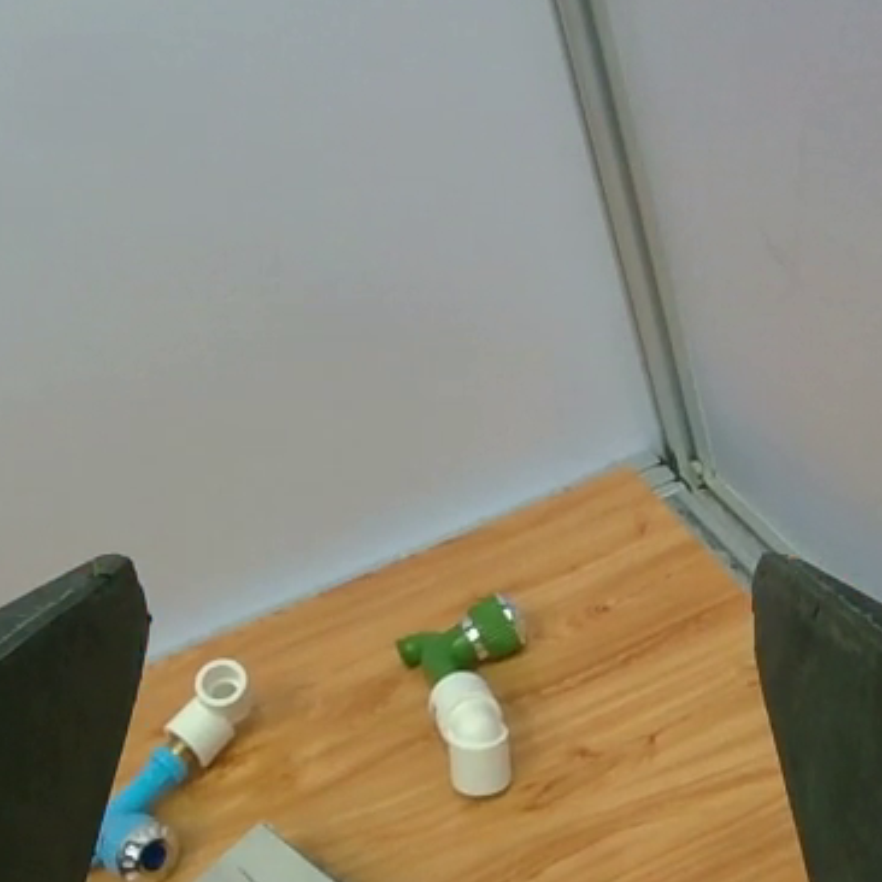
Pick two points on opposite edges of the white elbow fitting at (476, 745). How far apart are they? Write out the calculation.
Real span ≈ 7.1 cm
Edge pixels: (455, 672), (490, 795)
Apparent span = sqrt((490 - 455)^2 + (795 - 672)^2) = 128 px
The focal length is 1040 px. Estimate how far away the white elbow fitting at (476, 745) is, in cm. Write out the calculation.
Depth = focal length * real span / apparent span = 1040 * 7.1 / 128 = 57.7 cm
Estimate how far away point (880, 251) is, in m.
0.478
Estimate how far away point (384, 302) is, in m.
0.759
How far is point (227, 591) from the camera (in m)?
0.824
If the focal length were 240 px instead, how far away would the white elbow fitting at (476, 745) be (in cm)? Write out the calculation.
Depth = focal length * real span / apparent span = 240 * 7.1 / 128 = 13.3 cm
